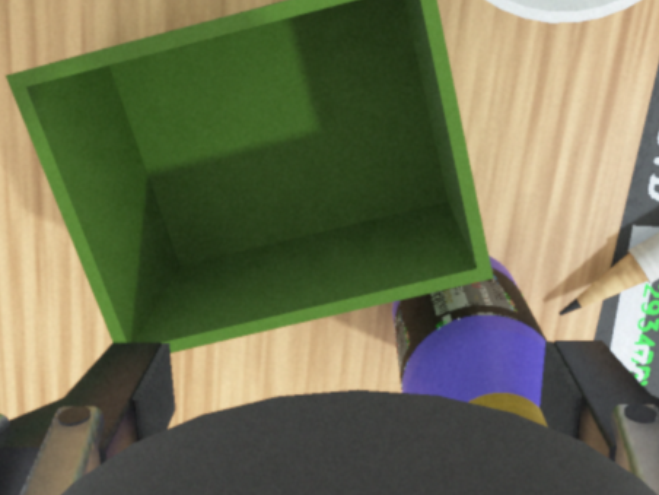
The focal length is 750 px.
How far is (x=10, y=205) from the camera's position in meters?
0.286

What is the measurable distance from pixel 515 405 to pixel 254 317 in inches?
3.08

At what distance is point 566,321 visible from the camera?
0.969 feet

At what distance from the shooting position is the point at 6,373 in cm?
31.0

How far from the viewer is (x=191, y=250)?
28.7cm

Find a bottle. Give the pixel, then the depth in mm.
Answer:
[473,345], 217 mm

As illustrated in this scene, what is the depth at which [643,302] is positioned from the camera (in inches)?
11.51

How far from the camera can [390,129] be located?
0.883 ft

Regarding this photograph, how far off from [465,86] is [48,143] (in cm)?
14.1

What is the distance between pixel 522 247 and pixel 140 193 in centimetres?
14.2

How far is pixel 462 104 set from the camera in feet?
0.880

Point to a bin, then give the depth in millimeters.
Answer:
(263, 164), 275 millimeters

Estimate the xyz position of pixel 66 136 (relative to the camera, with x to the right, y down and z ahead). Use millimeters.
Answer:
(-74, -31, 216)

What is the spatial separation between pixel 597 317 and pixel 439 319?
0.093 metres

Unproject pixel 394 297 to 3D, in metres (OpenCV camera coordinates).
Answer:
(0.019, 0.014, 0.216)

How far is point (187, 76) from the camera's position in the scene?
265 millimetres
